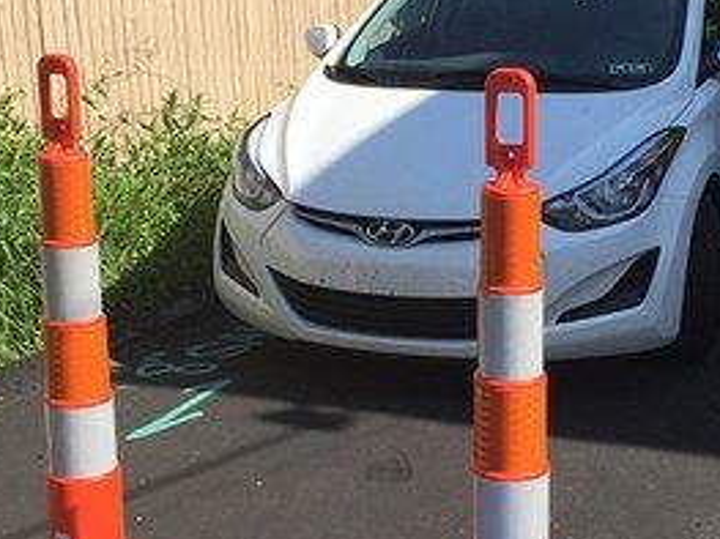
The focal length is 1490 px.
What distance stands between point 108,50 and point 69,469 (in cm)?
425

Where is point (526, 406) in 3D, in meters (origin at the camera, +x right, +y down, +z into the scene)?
(0.33, 0.27, 2.90)

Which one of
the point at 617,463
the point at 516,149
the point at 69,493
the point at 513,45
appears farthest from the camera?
the point at 513,45

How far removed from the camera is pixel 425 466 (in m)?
4.84

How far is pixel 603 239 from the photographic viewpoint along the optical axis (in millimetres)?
5123

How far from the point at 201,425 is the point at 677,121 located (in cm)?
210

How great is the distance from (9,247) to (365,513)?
7.76 ft

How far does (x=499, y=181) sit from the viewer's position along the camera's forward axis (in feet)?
9.42

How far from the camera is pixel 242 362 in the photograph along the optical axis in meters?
6.00

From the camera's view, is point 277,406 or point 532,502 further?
point 277,406

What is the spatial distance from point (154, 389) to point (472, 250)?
144 cm

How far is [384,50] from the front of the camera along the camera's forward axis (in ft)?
21.3

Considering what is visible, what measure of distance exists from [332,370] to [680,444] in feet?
4.83

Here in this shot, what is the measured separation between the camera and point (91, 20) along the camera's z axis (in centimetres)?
731

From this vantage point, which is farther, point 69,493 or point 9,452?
point 9,452

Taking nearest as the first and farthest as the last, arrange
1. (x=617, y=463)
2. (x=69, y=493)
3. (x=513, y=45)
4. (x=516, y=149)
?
(x=516, y=149) < (x=69, y=493) < (x=617, y=463) < (x=513, y=45)

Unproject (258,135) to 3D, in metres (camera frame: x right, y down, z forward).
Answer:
(-0.40, -0.54, 6.03)

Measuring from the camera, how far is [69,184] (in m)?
3.37

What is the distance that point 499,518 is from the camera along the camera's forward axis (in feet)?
9.71

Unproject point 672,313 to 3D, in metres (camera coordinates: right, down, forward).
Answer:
(1.11, 0.16, 5.28)

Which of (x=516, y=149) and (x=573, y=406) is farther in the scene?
(x=573, y=406)

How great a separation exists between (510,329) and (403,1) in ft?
13.6

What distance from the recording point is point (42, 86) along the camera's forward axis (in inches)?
133
